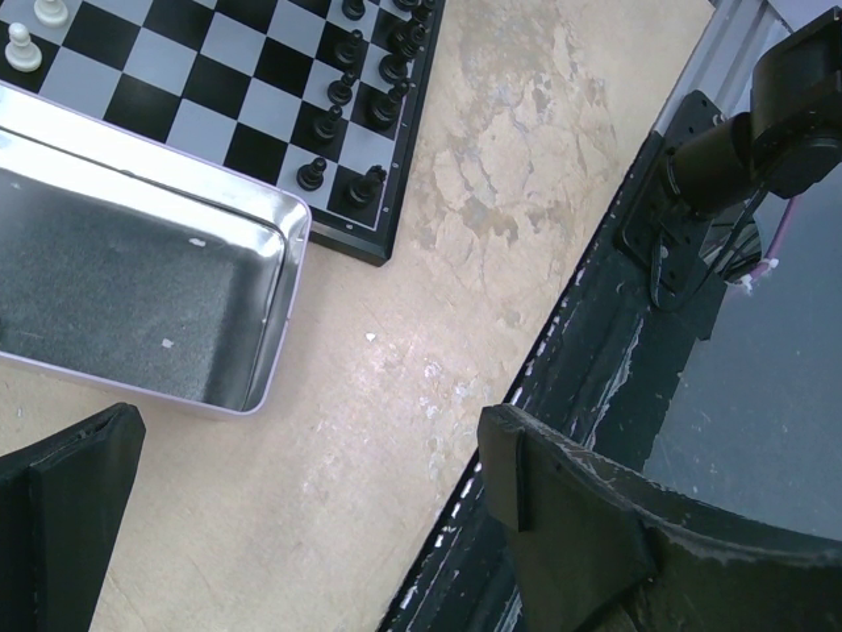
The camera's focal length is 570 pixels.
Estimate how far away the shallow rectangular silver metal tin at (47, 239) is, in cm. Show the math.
Actual size ≈ 12.0 cm
Edge pixels: (12, 357), (85, 117)
Size in the image = sqrt((85 - 12)^2 + (357 - 117)^2) = 251 px
Depth = focal length * actual size / size in the image = 570 * 12.0 / 251 = 27.3 cm
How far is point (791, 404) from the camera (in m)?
0.463
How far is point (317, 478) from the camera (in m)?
0.311
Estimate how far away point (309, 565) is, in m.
0.299
